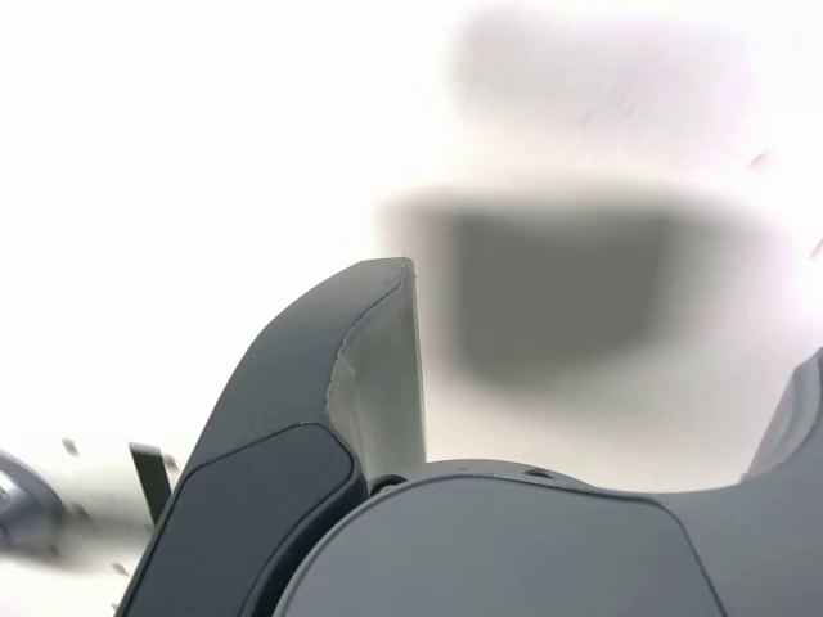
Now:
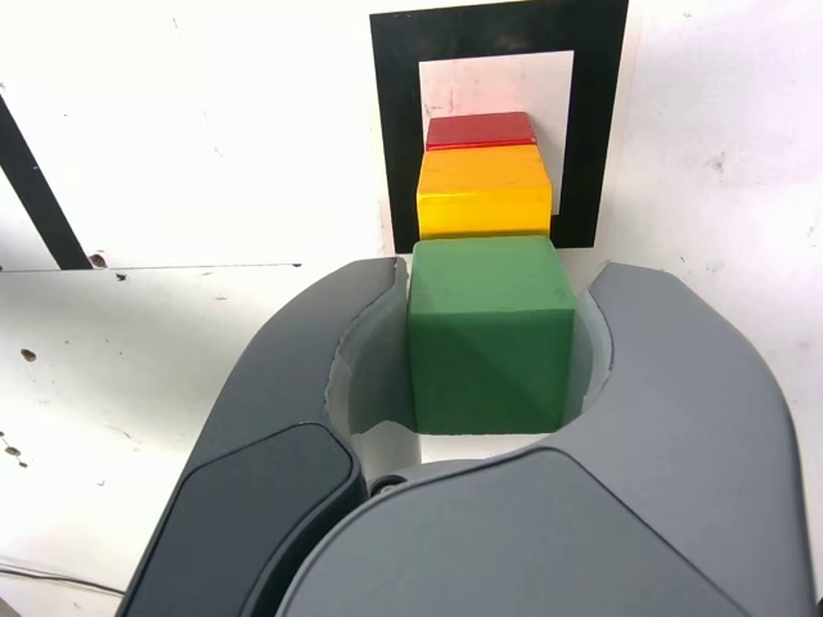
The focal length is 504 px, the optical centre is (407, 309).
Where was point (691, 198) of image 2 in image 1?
out of view
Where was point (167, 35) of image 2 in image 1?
hidden
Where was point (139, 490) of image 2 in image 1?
out of view
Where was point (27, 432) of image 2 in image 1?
out of view
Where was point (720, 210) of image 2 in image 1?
out of view
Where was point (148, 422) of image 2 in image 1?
out of view
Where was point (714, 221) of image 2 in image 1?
out of view
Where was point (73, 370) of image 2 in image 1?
out of view
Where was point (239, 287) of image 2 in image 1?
out of view
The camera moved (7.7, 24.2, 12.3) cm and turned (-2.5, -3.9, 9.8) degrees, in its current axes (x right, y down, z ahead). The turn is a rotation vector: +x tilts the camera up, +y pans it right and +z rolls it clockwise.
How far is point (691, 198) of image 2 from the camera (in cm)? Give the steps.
In image 1: out of view, so can't triangulate
Depth ≈ 22.5 cm
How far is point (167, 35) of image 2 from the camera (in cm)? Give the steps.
In image 1: hidden, so can't triangulate
Depth ≈ 20.3 cm
